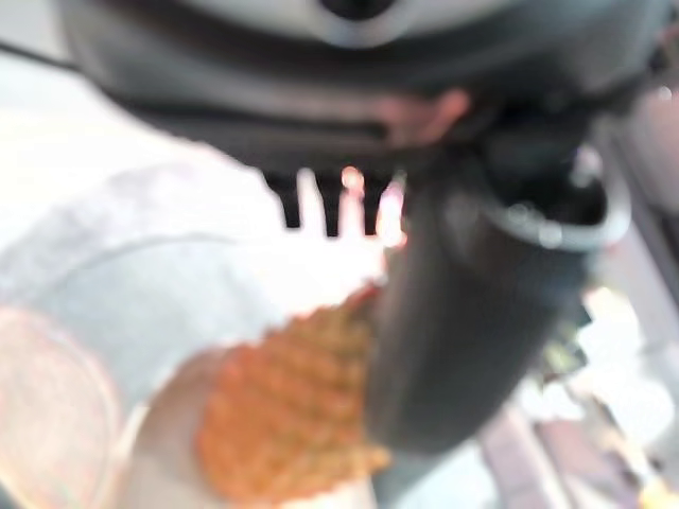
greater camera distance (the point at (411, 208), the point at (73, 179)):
The point at (73, 179)
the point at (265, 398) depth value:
14 cm
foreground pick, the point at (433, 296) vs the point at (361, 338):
The point at (433, 296)
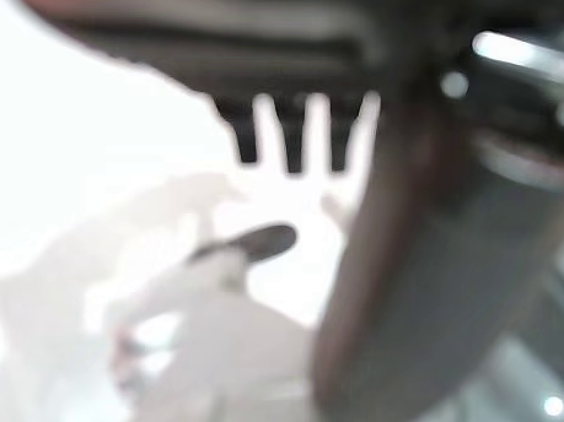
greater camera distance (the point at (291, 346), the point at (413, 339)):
The point at (291, 346)
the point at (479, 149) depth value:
4 cm
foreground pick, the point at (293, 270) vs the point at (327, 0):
The point at (327, 0)
